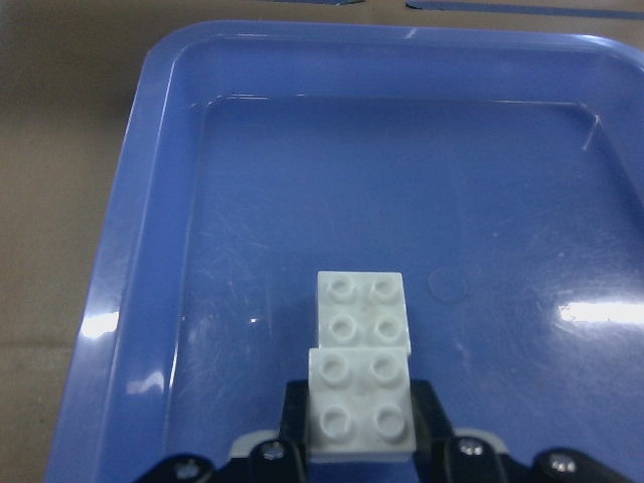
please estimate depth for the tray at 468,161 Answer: 0.235 meters.
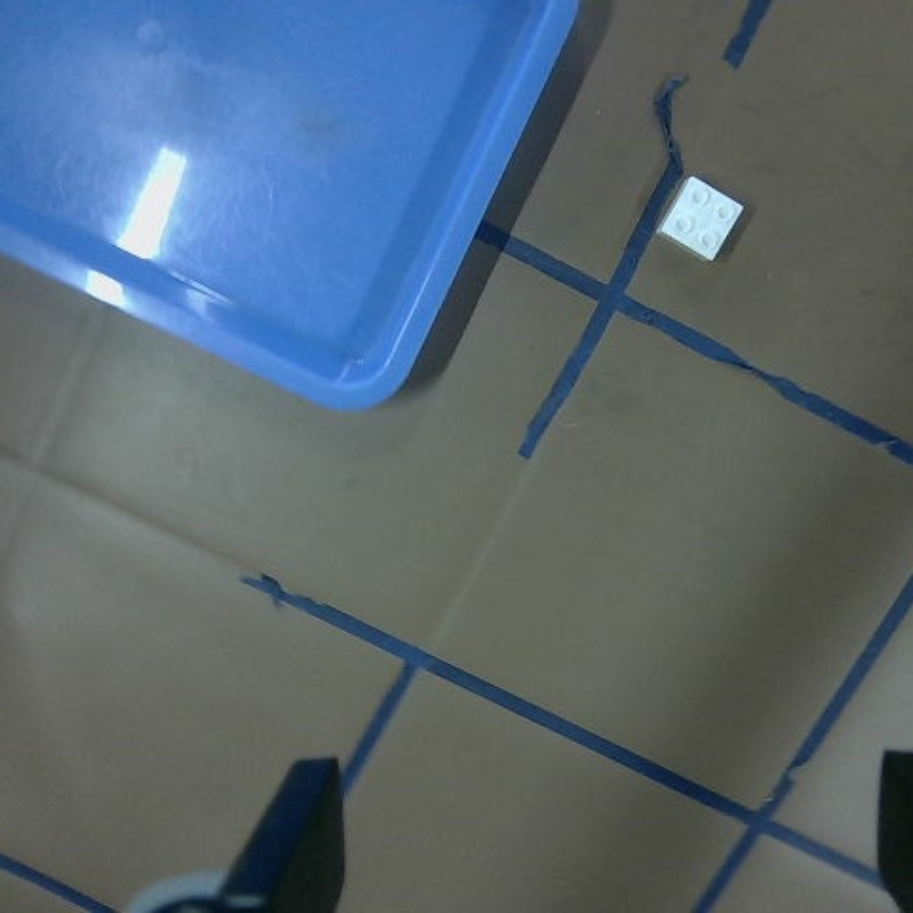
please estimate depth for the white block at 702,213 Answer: 0.455 meters.
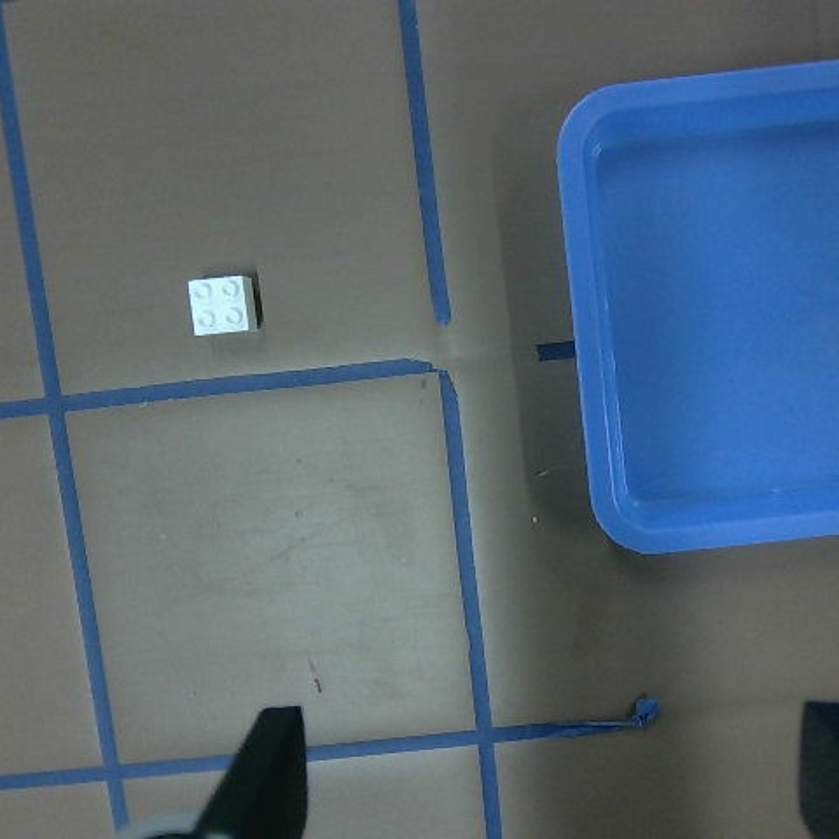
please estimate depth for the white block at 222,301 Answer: 0.477 meters.
